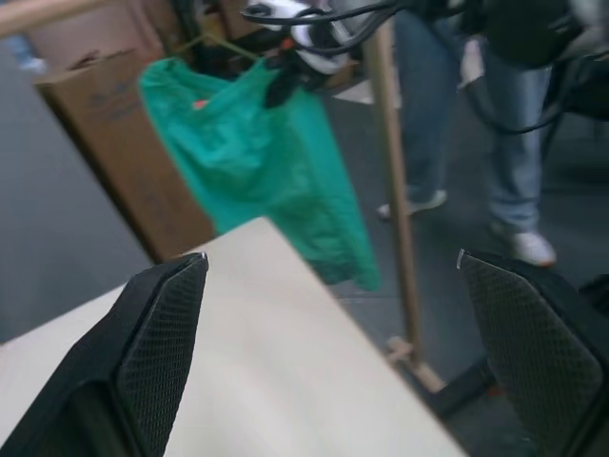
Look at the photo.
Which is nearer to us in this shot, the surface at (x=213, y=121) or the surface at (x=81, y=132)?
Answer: That would be the surface at (x=213, y=121).
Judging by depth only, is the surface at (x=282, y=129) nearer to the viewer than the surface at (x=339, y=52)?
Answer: no
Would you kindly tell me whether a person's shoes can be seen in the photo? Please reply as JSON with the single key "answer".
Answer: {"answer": "yes"}
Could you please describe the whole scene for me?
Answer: A plain white tabletop fills the foreground, with two dark gripper fingers at the edges of the view. Beyond it, a green cloth hangs near a brown cardboard box and dark robotic-looking equipment with black cables. Someone's legs in blue trousers and light shoes are visible in the background, and the picture is rather blurry.
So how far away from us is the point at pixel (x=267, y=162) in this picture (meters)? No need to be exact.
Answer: Estimated at 0.54 m.
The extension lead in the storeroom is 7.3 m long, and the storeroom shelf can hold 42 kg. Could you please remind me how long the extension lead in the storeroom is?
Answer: It is 7.3 m long.
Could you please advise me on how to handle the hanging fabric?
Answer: Please pinch it gently by an edge and lift it slowly so it doesn't snag on the nearby equipment.
